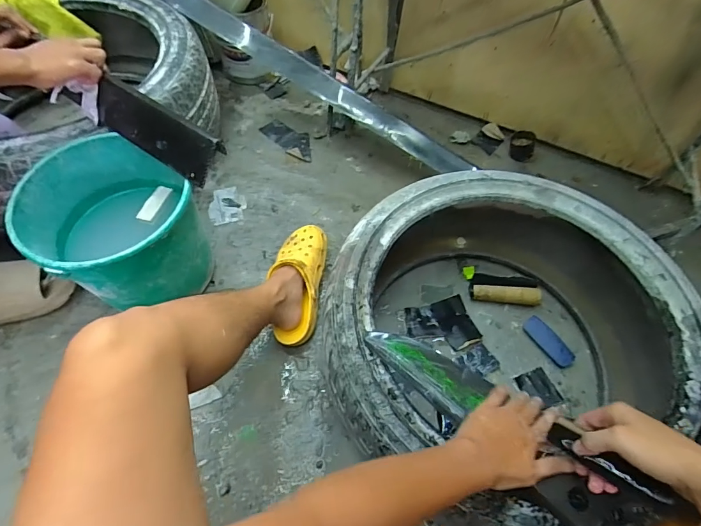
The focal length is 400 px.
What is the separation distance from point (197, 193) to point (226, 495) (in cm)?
67.1

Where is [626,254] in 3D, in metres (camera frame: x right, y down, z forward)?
(0.459, -0.014, 0.658)

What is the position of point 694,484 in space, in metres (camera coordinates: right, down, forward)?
(0.284, 0.183, 0.327)

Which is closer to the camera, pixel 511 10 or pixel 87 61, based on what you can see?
pixel 87 61

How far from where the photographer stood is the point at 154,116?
2.158ft

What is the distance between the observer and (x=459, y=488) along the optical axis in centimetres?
38.7

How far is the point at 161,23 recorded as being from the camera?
3.064 feet

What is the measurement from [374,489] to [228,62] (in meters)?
1.216

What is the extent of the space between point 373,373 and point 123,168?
2.037ft

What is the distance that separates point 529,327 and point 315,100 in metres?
0.855

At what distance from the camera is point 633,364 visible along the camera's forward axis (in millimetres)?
747

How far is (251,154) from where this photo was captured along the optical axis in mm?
1047

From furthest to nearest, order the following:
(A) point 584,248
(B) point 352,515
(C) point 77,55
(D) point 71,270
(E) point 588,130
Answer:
(E) point 588,130, (A) point 584,248, (C) point 77,55, (D) point 71,270, (B) point 352,515

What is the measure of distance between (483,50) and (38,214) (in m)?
1.040

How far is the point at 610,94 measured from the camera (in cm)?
93.5

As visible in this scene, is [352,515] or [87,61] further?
[87,61]

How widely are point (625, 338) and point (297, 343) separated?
643 mm

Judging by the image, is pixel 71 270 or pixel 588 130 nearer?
pixel 71 270

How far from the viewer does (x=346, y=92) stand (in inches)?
38.39

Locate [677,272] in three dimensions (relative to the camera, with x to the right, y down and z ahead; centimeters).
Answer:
(51.7, 1.6, 62.7)

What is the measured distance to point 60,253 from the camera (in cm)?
71.2

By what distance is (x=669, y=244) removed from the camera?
2.942ft

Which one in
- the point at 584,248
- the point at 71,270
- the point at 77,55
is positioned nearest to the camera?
the point at 71,270
